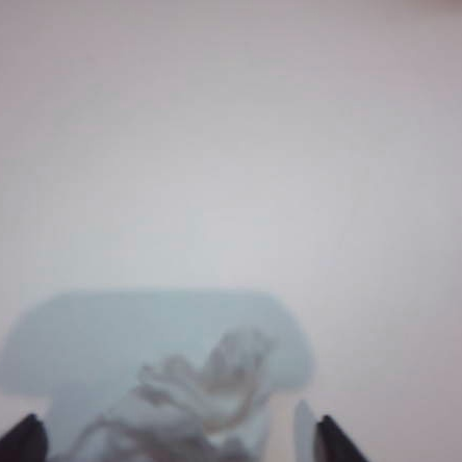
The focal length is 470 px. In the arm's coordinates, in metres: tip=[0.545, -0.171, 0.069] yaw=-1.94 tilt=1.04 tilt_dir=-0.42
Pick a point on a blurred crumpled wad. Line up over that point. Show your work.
Blurred crumpled wad: pixel (200, 391)
Going straight down, the gripper lands at: (181, 443)
Offset right in the picture ≈ 0.004 m
Offset up in the picture ≈ 0.012 m
Picture right, in the arm's axes = (cos(yaw), sin(yaw)) = (cos(-1.94), sin(-1.94)) = (-0.361, -0.933)
Picture up, in the arm's axes = (-sin(yaw), cos(yaw)) = (0.933, -0.361)
Move = offset right × picture right + offset up × picture up = 0.004 × (-0.361, -0.933) + 0.012 × (0.933, -0.361) = (0.010, -0.008) m
Goal = tip + move = (0.545, -0.171) + (0.010, -0.008) = (0.555, -0.179) m
Length of the move = √(0.010² + (-0.008)²) = 0.013 m
Lined up before the move (within 0.02 m)? 0.013 < 0.02, so yes
